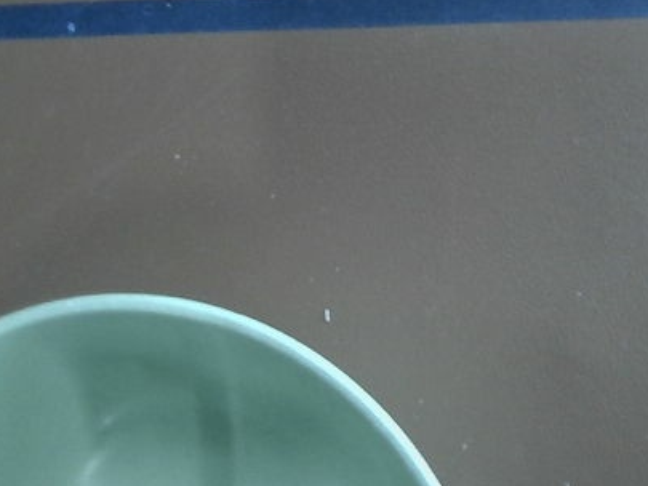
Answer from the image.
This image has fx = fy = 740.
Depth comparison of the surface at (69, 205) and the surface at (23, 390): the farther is the surface at (69, 205).
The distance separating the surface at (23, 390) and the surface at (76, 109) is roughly 8cm.
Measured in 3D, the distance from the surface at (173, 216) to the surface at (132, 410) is 5cm.
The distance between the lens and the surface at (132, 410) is 18cm.
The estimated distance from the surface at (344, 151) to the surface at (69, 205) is 8cm.
